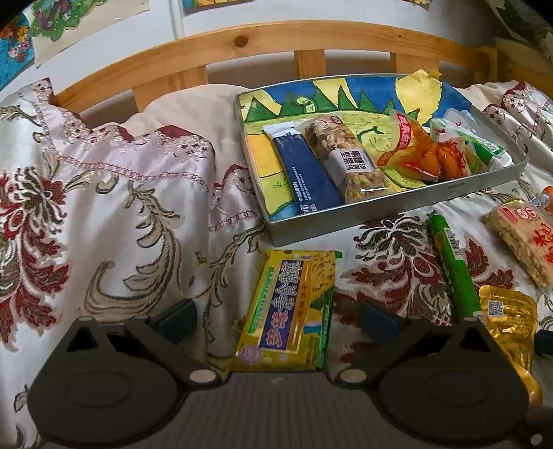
- distance from camera to point (340, 268): 18 centimetres
- Euclidean point (199, 104)–point (341, 223): 25 centimetres
- point (439, 91) or point (341, 223) in front: Point (341, 223)
- camera range to point (199, 104): 30 centimetres
